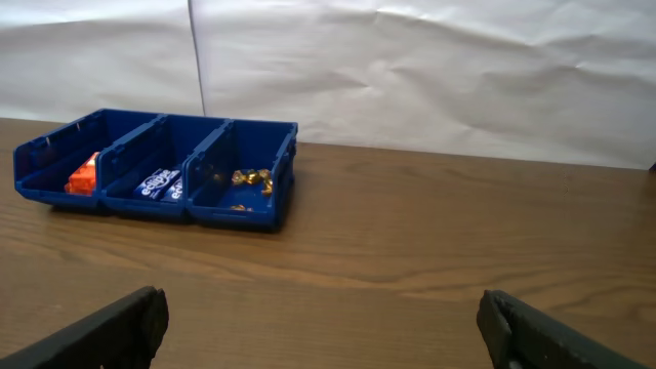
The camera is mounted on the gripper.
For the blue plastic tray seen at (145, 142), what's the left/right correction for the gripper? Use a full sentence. I need to move sideways to line up with the blue plastic tray seen at (145, 142), and the move is 241 millimetres to the left.
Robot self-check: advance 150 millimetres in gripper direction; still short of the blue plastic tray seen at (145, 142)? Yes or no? yes
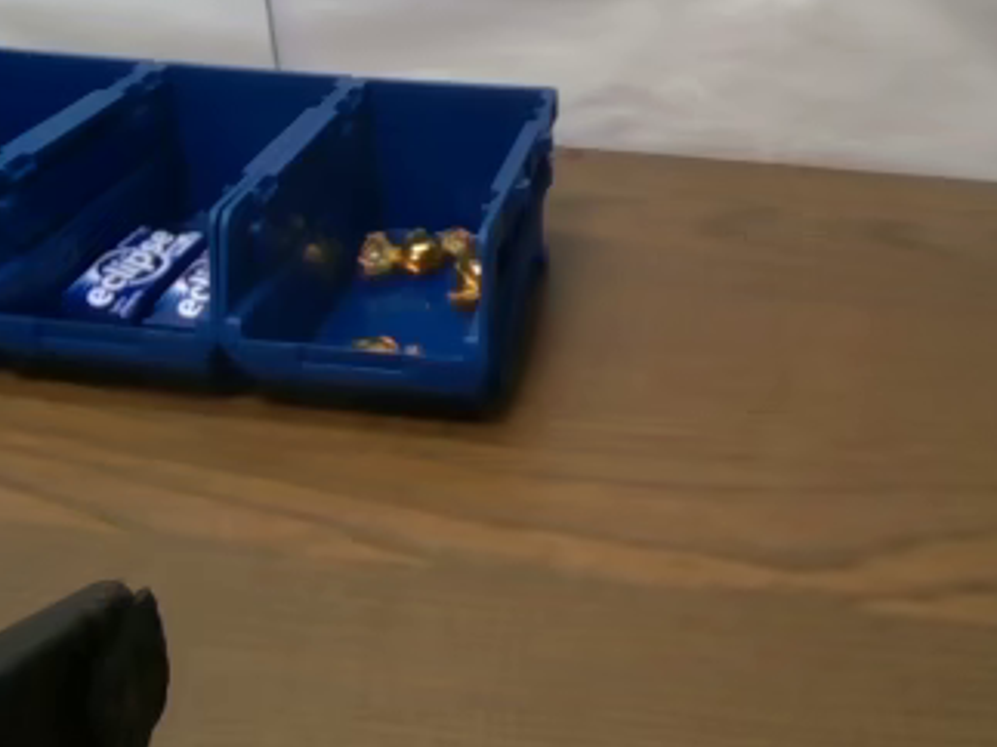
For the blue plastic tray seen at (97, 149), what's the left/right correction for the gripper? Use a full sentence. I need to move sideways to line up with the blue plastic tray seen at (97, 149), and the move is 241 millimetres to the left.
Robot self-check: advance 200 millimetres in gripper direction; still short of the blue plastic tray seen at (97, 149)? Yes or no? yes
